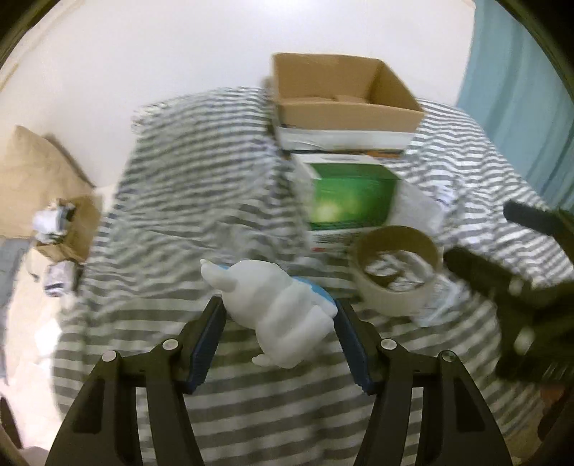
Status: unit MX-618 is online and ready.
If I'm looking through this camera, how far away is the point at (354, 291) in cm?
It's roughly 18.1 centimetres from the lens.
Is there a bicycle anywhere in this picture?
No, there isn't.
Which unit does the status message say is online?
The unit that is online is MX-618.
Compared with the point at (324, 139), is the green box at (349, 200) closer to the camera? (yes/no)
yes
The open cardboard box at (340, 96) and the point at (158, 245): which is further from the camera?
I think the open cardboard box at (340, 96).
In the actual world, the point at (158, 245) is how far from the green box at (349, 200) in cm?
Roughly 19.2 centimetres in a straight line.
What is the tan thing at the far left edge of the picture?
A pillow
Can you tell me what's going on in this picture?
A black gripper is around a white object with a bit of blue, above a striped cover where a box, a roll of tape and other items are lying.
